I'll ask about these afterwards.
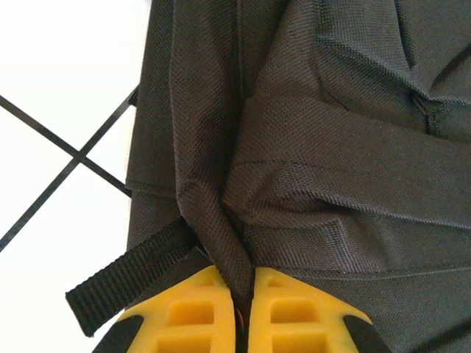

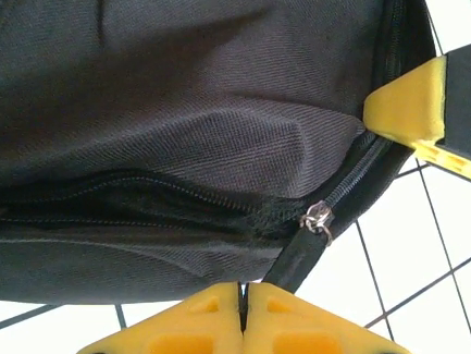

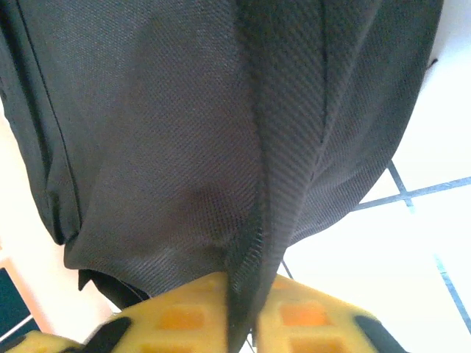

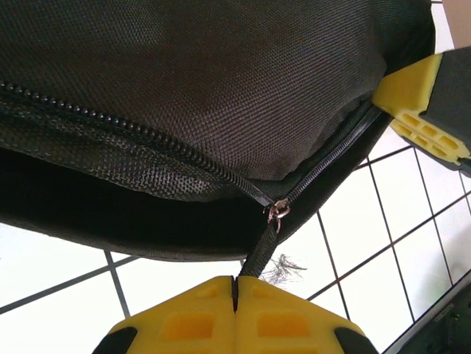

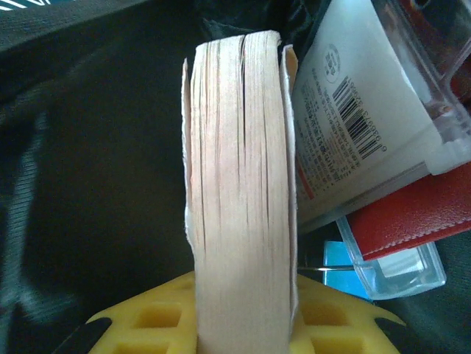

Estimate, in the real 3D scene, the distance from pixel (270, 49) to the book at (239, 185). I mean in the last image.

1.2 inches

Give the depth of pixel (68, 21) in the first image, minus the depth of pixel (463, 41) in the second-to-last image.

-15.7 inches

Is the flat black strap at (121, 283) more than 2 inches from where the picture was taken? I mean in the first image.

yes

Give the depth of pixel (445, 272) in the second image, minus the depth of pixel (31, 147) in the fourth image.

13.0 inches

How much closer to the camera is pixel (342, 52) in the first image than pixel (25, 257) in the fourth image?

2.1 inches

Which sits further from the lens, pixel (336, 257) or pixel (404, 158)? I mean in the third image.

pixel (336, 257)

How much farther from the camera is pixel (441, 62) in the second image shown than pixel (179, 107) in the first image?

2.2 inches

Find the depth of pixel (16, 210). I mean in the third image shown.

22.4 inches

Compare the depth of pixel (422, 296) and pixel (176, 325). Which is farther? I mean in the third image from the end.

pixel (422, 296)

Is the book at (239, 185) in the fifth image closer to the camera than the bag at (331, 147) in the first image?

yes

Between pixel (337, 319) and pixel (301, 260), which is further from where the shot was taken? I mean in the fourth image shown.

pixel (301, 260)

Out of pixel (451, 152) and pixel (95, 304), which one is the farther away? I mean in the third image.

pixel (95, 304)

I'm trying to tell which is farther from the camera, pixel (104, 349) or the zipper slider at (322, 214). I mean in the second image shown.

the zipper slider at (322, 214)

